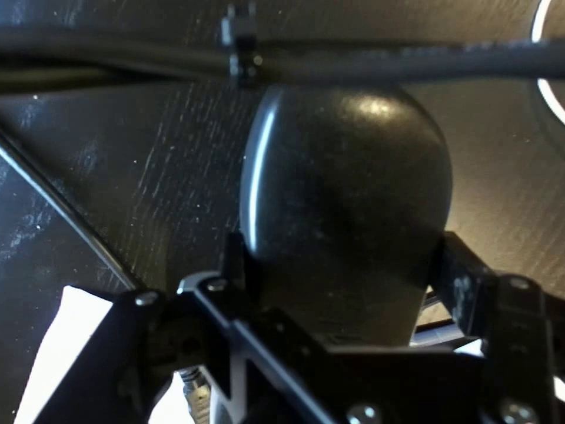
- What depth would a depth sensor at the camera report for the black case at pixel 347,206? [metres] A rough figure will do. Return JSON.
- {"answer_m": 0.15}
- the depth at the surface at 454,205? [metres] A rough figure will do. Return JSON.
- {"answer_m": 0.25}
- As seen in the photo, which lies farther from the camera: the surface at 267,353 or the surface at 546,222? Return JSON.
- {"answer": "surface at 546,222"}
- Distance from camera: which is greater, the surface at 506,360 or the surface at 459,119? Return JSON.
- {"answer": "surface at 459,119"}
- Could you estimate how far the surface at 56,30 is from the camera? [metres] A rough figure will do. Return JSON.
- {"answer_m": 0.21}
